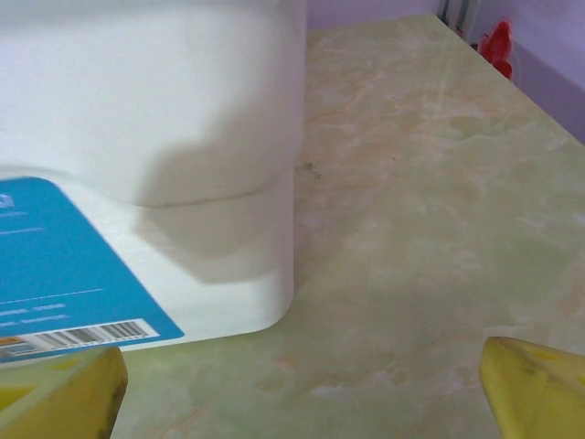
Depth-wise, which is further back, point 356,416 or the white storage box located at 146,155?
Between point 356,416 and the white storage box located at 146,155, the one lying at greater depth is point 356,416.
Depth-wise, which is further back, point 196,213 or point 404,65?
Between point 196,213 and point 404,65, the one lying at greater depth is point 404,65.
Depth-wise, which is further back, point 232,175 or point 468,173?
Between point 232,175 and point 468,173, the one lying at greater depth is point 468,173.
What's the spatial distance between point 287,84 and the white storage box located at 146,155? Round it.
The distance of point 287,84 from the white storage box located at 146,155 is about 0.03 m.
